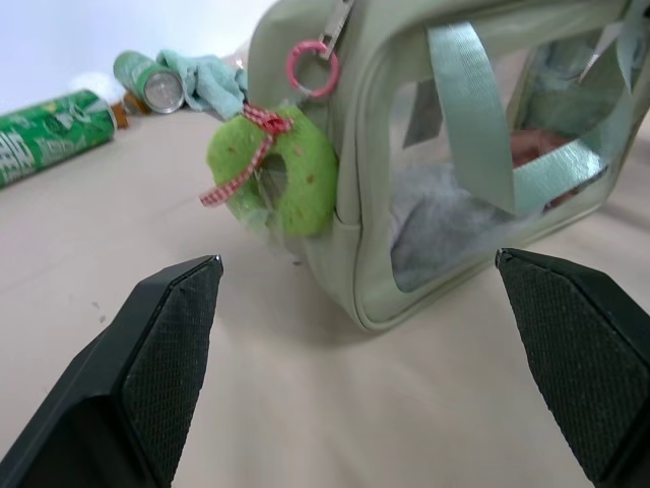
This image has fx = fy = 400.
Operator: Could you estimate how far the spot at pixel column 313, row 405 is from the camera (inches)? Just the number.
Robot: 7
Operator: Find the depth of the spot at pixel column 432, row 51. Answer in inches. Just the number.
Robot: 6
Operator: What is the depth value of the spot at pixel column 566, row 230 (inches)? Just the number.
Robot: 10
